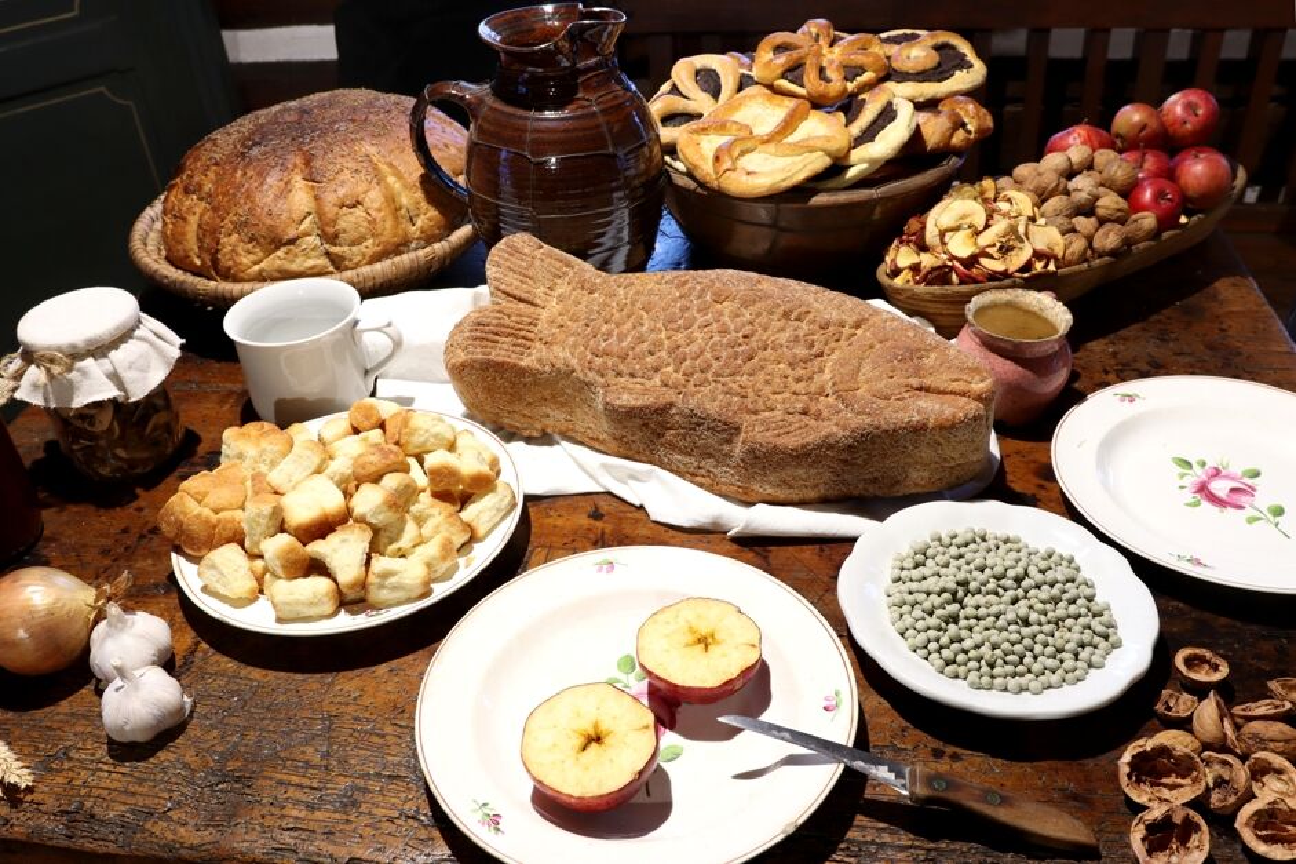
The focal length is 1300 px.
(1) For this image, determine the depth of the fish-shaped bread loaf at <722, 379>.
(1) 83 cm
(2) 171 cm
Solution: 1
(2) Guess how far the oval plate of bread pieces at <343, 518> is from the lens.
(1) 151 cm
(2) 78 cm
(3) 40 cm
(4) 295 cm
Solution: 2
(3) what depth is the woven basket of dried fruit at <1007, 251> at
(1) 60 cm
(2) 145 cm
(3) 94 cm
Solution: 3
(4) Length of the fish-shaped bread loaf at <722, 379>?
(1) 62 cm
(2) 110 cm
(3) 35 cm
(4) 194 cm
Solution: 3
